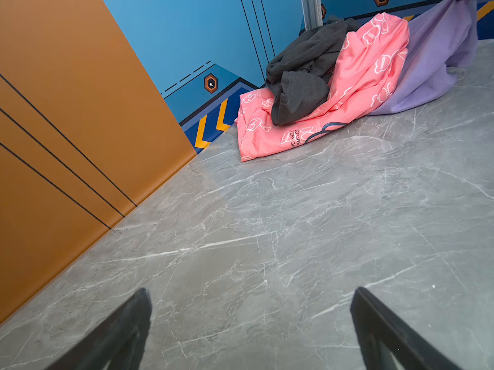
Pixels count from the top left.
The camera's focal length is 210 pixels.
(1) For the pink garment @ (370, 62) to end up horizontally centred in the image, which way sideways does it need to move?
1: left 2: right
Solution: 1
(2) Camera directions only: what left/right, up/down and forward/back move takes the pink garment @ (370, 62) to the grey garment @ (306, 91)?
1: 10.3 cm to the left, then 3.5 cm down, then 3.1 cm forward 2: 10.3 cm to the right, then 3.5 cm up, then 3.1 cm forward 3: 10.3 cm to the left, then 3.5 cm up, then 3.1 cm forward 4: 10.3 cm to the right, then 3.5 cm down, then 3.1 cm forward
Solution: 1
